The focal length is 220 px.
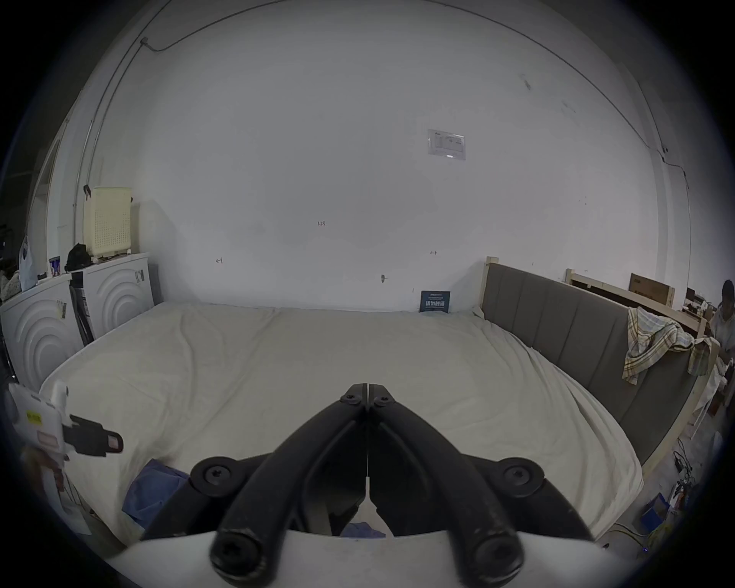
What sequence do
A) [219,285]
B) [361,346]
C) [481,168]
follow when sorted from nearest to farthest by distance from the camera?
[361,346] < [481,168] < [219,285]

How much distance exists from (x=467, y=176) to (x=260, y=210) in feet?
3.85

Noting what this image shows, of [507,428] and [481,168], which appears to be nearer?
[507,428]

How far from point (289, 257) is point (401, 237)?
0.61 m

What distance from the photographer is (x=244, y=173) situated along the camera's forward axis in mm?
983

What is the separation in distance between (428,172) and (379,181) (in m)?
0.28

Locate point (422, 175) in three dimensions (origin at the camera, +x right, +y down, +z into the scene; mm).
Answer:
(295, -635, 1036)

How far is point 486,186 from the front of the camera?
1052 millimetres

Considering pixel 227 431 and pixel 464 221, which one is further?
pixel 464 221

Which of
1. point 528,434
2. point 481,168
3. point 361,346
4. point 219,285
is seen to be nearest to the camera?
point 528,434

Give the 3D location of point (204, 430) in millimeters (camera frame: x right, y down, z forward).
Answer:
(-358, 300, 327)

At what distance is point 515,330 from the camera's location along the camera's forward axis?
0.80 meters

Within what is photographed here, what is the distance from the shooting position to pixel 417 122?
0.95 metres

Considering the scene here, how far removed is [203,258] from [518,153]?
2.11m

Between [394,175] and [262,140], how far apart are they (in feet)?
2.56

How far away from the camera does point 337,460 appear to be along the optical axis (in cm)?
6.5

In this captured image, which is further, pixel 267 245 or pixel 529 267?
pixel 529 267

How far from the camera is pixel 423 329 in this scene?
0.93m

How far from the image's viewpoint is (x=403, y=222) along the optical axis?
3.611 ft

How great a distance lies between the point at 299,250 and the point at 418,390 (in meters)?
0.91

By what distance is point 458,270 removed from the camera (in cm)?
117.6

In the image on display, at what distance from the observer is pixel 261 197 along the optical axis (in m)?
1.03

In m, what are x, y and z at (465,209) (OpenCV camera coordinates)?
(0.554, -0.477, 1.089)
